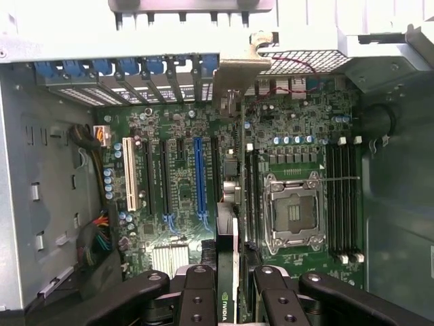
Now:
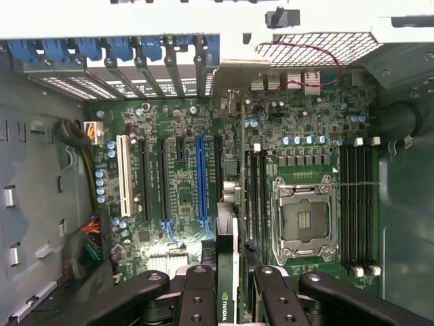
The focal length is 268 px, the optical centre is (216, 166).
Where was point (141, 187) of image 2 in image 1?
[145, 184]
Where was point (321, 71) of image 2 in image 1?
[306, 78]
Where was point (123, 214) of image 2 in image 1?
[129, 209]
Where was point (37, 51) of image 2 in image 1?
[57, 67]
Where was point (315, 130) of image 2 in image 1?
[303, 130]
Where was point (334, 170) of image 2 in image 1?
[321, 167]
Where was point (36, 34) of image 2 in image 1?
[58, 56]
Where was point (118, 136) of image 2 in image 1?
[124, 139]
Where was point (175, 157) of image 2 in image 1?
[176, 157]
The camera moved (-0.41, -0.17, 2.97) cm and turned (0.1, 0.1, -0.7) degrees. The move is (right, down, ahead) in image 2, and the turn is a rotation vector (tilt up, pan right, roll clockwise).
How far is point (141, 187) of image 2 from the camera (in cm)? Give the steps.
Match in image 1: (145, 184)
Lens distortion: small
Without the rotation = (145, 184) rotated by (-0.1, -0.1, 0.7) degrees = (144, 184)
Shift in x = 144 − 141 = 3 px, too small to triangulate
Depth by eye ≈ 29.0 cm
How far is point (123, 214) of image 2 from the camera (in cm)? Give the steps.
Match in image 1: (129, 209)
Lens distortion: small
Without the rotation = (129, 209) rotated by (-0.1, -0.1, 0.7) degrees = (128, 208)
Shift in y = 208 − 214 = -6 px, too small to triangulate
Depth by eye ≈ 28.1 cm
